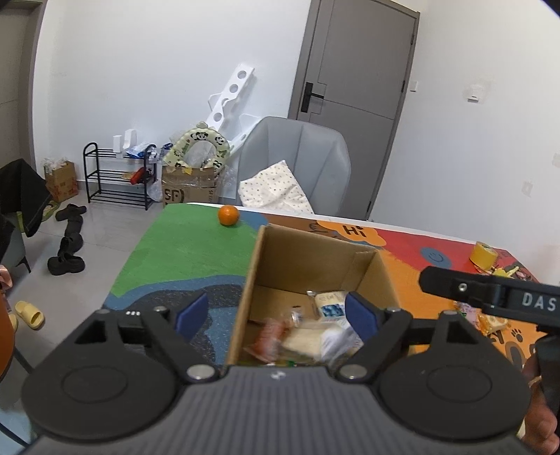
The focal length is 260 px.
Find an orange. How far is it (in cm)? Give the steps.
Position in the image: (228, 215)
Edge pixels: (217, 215), (239, 215)
Apparent size = 239 - 217 = 22 px
Physical size ~ 4.4 cm
Depth = focal length * physical size / apparent size = 260 * 4.4 / 22 = 52.0 cm
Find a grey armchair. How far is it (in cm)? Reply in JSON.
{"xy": [298, 164], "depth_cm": 112.6}
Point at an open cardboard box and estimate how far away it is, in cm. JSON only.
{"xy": [276, 259], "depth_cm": 34.5}
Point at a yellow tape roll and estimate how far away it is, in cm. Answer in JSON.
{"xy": [482, 253], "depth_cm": 54.5}
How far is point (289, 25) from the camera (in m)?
1.437
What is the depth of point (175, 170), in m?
1.628
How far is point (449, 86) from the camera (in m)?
1.163
